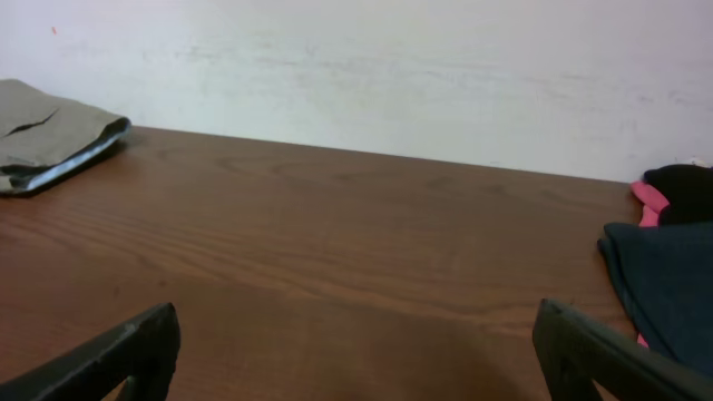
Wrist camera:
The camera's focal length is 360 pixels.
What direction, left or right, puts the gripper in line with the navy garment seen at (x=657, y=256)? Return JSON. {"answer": "right"}
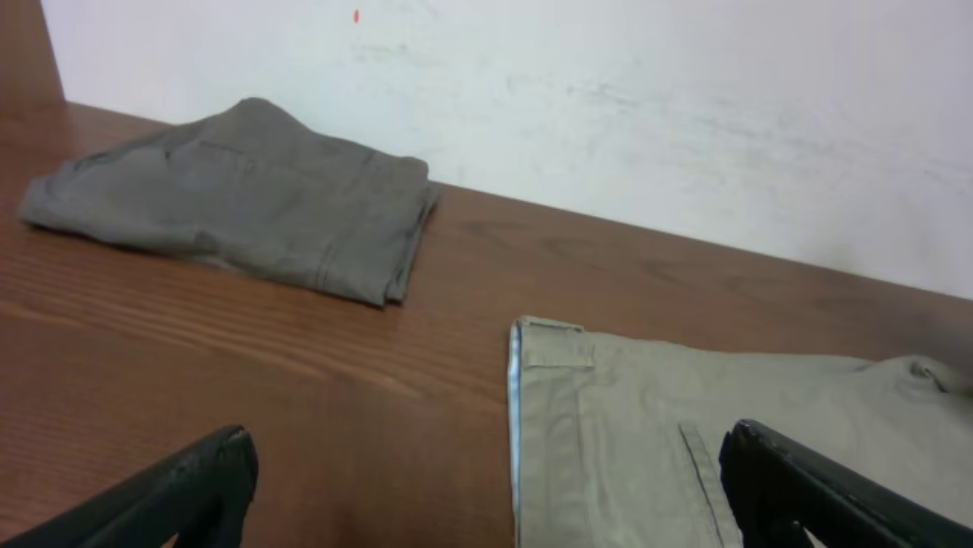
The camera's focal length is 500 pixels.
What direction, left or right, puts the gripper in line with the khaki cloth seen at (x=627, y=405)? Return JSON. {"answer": "right"}
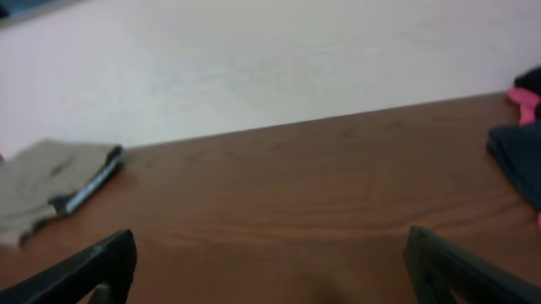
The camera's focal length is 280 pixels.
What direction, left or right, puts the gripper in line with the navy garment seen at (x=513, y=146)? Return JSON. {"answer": "right"}
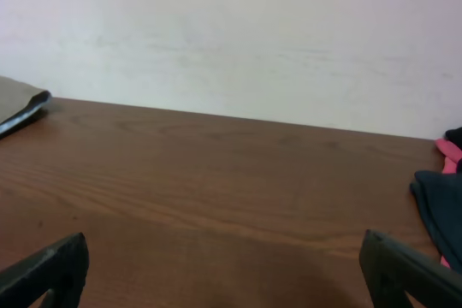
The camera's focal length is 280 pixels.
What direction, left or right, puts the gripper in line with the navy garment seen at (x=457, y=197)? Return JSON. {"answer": "right"}
